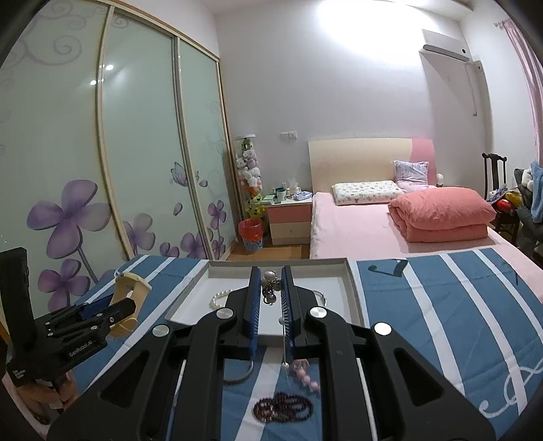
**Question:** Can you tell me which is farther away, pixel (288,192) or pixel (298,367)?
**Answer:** pixel (288,192)

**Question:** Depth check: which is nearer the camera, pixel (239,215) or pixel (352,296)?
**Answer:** pixel (352,296)

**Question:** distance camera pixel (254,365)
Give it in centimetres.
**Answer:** around 24.5cm

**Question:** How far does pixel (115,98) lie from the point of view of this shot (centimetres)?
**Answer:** around 78.5cm

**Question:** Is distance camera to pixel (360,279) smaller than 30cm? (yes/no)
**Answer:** no

